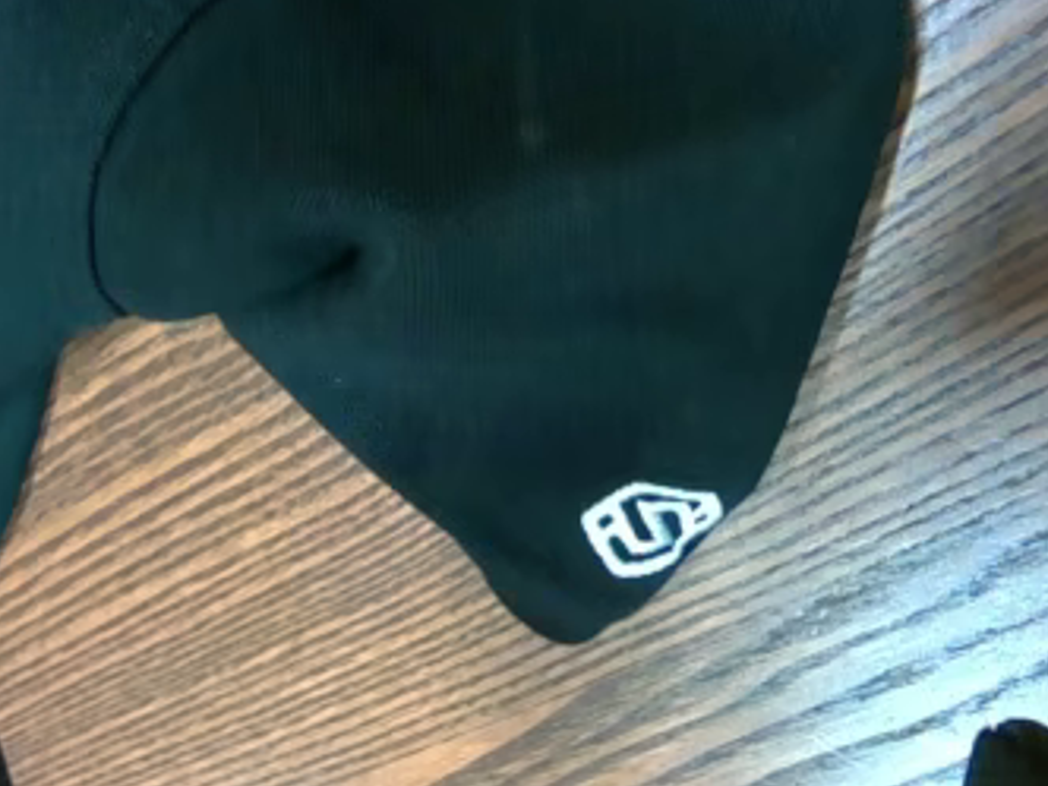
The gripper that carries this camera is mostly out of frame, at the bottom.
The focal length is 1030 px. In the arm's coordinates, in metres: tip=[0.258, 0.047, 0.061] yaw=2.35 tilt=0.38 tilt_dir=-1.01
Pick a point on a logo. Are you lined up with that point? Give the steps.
Logo: at (642, 525)
Going straight down, the gripper lands at: (615, 544)
Error right in the image: about 0.003 m
Error up in the image: about 0.003 m
Image right, in the arm's axes = (cos(yaw), sin(yaw)) = (cos(2.35), sin(2.35)) = (-0.703, 0.711)
Image up, in the arm's axes = (-sin(yaw), cos(yaw)) = (-0.711, -0.703)
Move = error right * image right + error up * image up = 0.003 * (-0.703, 0.711) + 0.003 * (-0.711, -0.703) = (-0.004, 0.000) m
Target = tip + move = (0.258, 0.047) + (-0.004, 0.000) = (0.254, 0.047) m
Distance to move = sqrt((-0.004)^2 + 0.000^2) = 0.004 m
Lined up (within 0.02 m)? 0.004 < 0.02, so yes
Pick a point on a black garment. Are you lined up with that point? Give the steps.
Black garment: at (418, 99)
Going straight down, the gripper lands at: (615, 544)
Error right in the image: about -0.031 m
Error up in the image: about 0.056 m
Image right, in the arm's axes = (cos(yaw), sin(yaw)) = (cos(2.35), sin(2.35)) = (-0.703, 0.711)
Image up, in the arm's axes = (-sin(yaw), cos(yaw)) = (-0.711, -0.703)
Move = error right * image right + error up * image up = -0.031 * (-0.703, 0.711) + 0.056 * (-0.711, -0.703) = (-0.018, -0.061) m
Target = tip + move = (0.258, 0.047) + (-0.018, -0.061) = (0.240, -0.014) m
Distance to move = sqrt((-0.018)^2 + (-0.061)^2) = 0.064 m
Lined up (within 0.02 m)? 0.064 >= 0.02, so no
